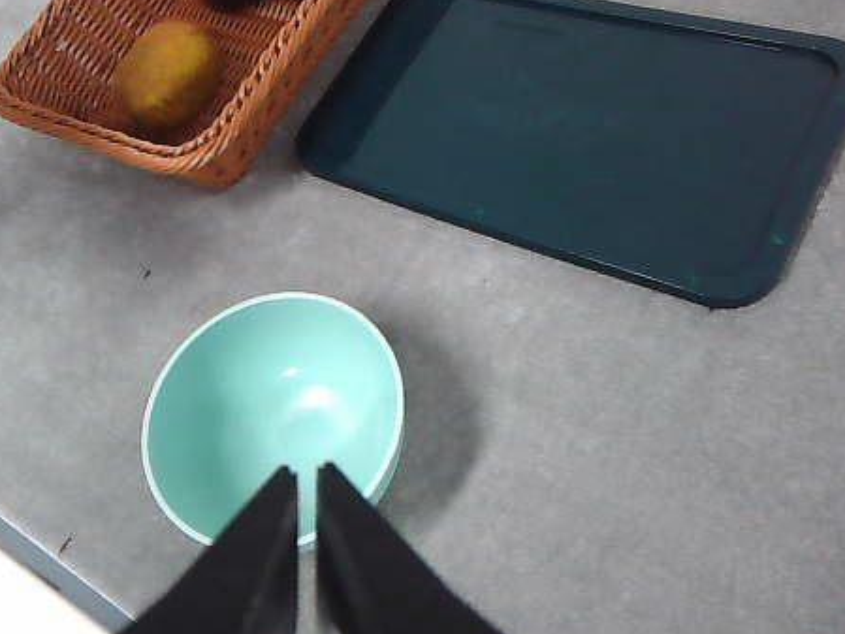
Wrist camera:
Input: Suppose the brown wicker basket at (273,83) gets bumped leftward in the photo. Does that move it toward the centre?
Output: no
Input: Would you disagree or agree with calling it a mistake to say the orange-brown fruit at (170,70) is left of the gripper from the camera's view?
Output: disagree
